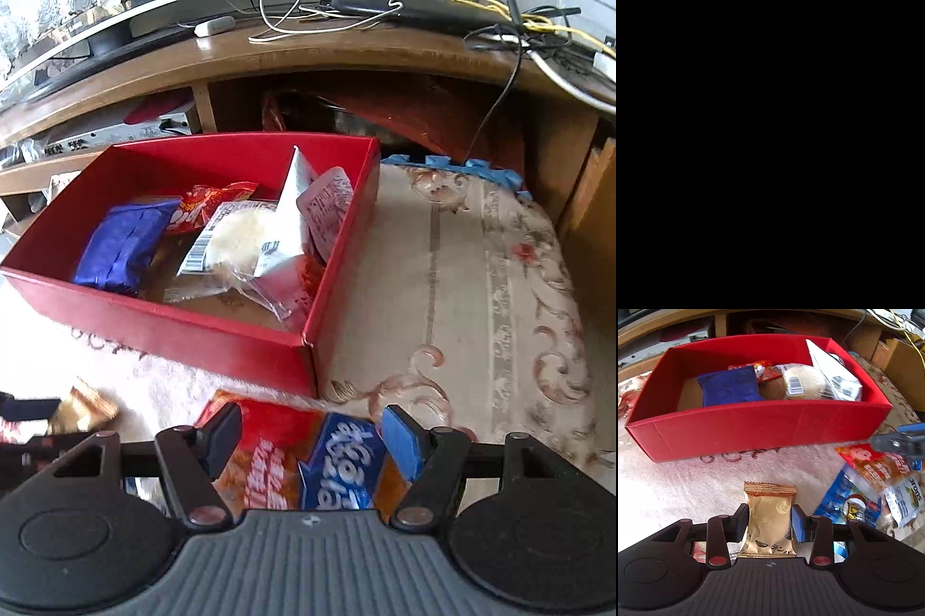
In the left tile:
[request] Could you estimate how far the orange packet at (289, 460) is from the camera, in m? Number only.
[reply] 0.149
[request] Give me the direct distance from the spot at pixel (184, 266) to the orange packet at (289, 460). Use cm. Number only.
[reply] 14.5
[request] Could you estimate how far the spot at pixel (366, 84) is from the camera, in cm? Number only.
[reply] 34.1
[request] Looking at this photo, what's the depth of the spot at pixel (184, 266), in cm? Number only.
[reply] 22.6
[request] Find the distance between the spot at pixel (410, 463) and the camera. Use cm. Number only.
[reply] 9.3
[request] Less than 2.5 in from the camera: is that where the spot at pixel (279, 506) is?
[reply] no
